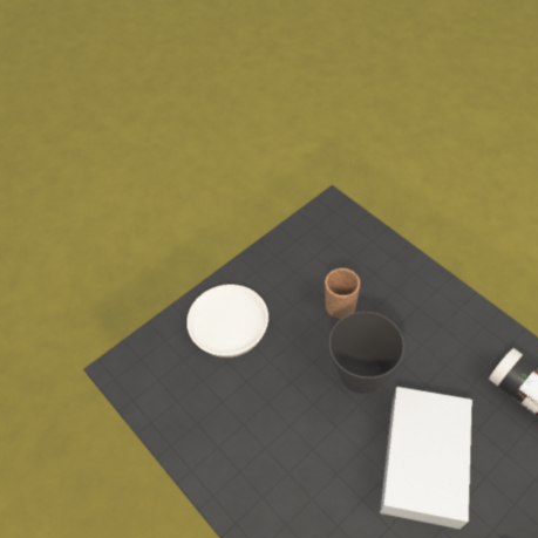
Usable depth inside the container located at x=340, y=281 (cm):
6.0 centimeters
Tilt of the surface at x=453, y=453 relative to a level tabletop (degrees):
0°
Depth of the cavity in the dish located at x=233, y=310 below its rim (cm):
1.6 centimeters
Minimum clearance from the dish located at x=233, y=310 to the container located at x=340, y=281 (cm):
9.1 centimeters
